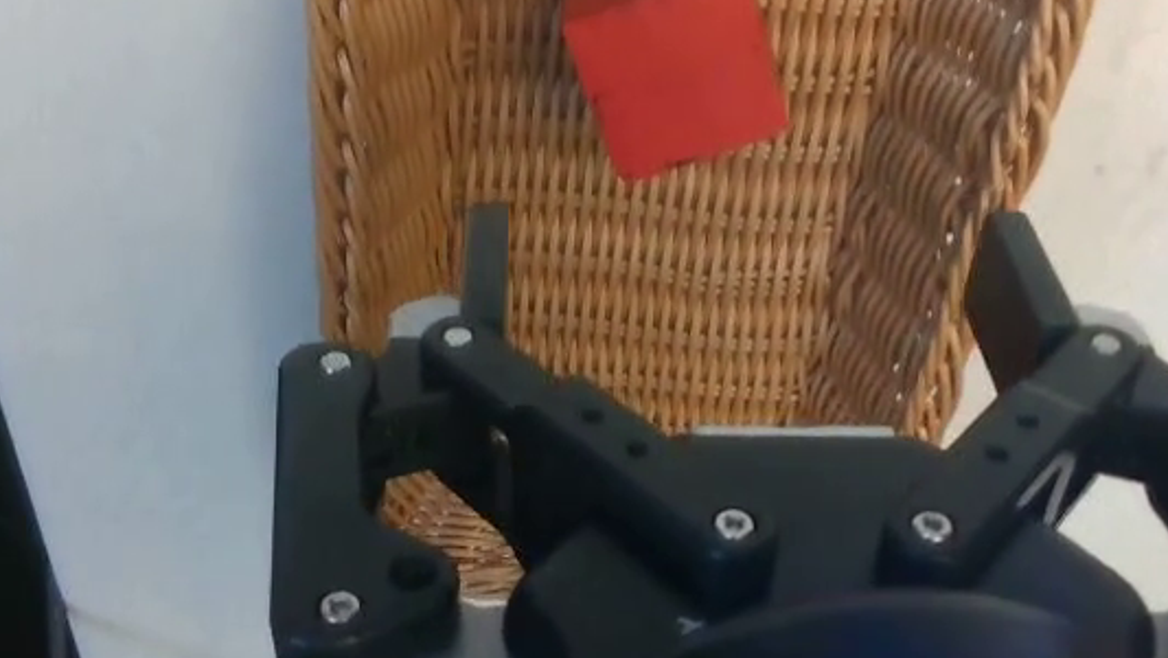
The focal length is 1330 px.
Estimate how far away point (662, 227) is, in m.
0.44
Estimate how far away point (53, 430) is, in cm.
52.2
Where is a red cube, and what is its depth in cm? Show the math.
Location: (676, 38)
Endpoints: (577, 71), (763, 18)
Span in pixels = √((763 - 577)² + (71 - 18)²) = 193 px
True span ≈ 5.0 cm
Distance = focal length × true span / span in pixels = 1330 × 5.0 / 193 = 34.5 cm
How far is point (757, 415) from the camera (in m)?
0.49
